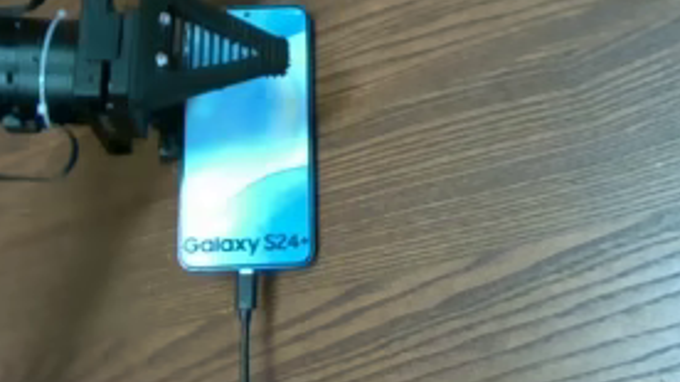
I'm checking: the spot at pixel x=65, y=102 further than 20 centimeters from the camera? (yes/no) Yes
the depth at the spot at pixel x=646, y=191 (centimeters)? 36.4
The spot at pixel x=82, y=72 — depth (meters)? 0.390
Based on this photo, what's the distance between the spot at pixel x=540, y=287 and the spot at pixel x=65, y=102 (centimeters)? 25.3
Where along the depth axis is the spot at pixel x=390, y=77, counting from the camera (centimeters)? 45.0
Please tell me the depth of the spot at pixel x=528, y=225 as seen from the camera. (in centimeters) 39.1
